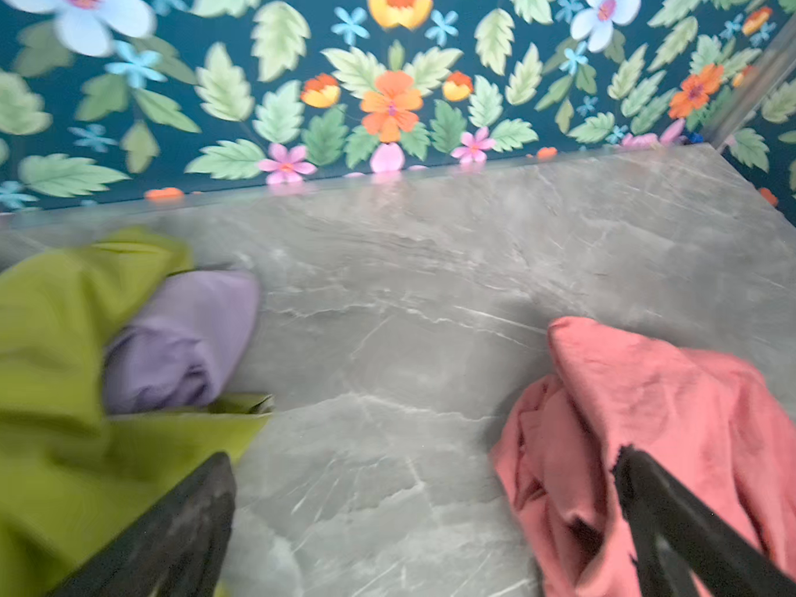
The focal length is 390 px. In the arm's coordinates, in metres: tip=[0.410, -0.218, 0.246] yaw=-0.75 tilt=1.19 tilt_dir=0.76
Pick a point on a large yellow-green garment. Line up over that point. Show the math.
Large yellow-green garment: pixel (25, 476)
Spot straight below the gripper: (372, 571)
Offset right in the picture ≈ -0.162 m
Offset up in the picture ≈ 0.021 m
Picture right, in the arm's axes = (cos(yaw), sin(yaw)) = (cos(-0.75), sin(-0.75)) = (0.732, -0.682)
Picture up, in the arm's axes = (-sin(yaw), cos(yaw)) = (0.682, 0.732)
Move = offset right × picture right + offset up × picture up = -0.162 × (0.732, -0.682) + 0.021 × (0.682, 0.732) = (-0.104, 0.126) m
Target = tip + move = (0.410, -0.218) + (-0.104, 0.126) = (0.306, -0.092) m
Length of the move = √((-0.104)² + 0.126²) = 0.163 m
Lined up already (within 0.02 m)? 0.163 ≥ 0.02, so no
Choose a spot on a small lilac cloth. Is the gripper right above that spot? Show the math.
Small lilac cloth: pixel (172, 356)
Spot straight below the gripper: (372, 571)
Offset right in the picture ≈ -0.144 m
Offset up in the picture ≈ 0.098 m
Picture right, in the arm's axes = (cos(yaw), sin(yaw)) = (cos(-0.75), sin(-0.75)) = (0.732, -0.682)
Picture up, in the arm's axes = (-sin(yaw), cos(yaw)) = (0.682, 0.732)
Move = offset right × picture right + offset up × picture up = -0.144 × (0.732, -0.682) + 0.098 × (0.682, 0.732) = (-0.039, 0.170) m
Target = tip + move = (0.410, -0.218) + (-0.039, 0.170) = (0.371, -0.048) m
Length of the move = √((-0.039)² + 0.170²) = 0.174 m
Lined up (within 0.02 m)? 0.174 ≥ 0.02, so no
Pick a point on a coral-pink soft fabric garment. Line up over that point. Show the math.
Coral-pink soft fabric garment: pixel (684, 404)
Spot straight below the gripper: (372, 571)
Offset right in the picture ≈ 0.215 m
Offset up in the picture ≈ 0.087 m
Picture right, in the arm's axes = (cos(yaw), sin(yaw)) = (cos(-0.75), sin(-0.75)) = (0.732, -0.682)
Picture up, in the arm's axes = (-sin(yaw), cos(yaw)) = (0.682, 0.732)
Move = offset right × picture right + offset up × picture up = 0.215 × (0.732, -0.682) + 0.087 × (0.682, 0.732) = (0.217, -0.083) m
Target = tip + move = (0.410, -0.218) + (0.217, -0.083) = (0.627, -0.301) m
Length of the move = √(0.217² + (-0.083)²) = 0.232 m
Lined up already (within 0.02 m)? 0.232 ≥ 0.02, so no
